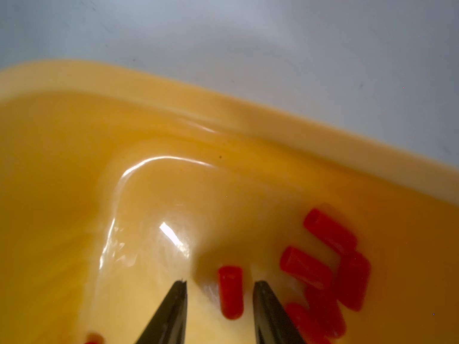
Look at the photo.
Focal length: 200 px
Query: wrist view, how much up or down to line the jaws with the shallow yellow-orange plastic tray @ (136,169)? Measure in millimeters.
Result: up 46 mm
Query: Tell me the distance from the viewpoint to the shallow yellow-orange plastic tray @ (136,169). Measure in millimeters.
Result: 101 mm
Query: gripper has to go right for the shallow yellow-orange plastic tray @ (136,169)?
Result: no
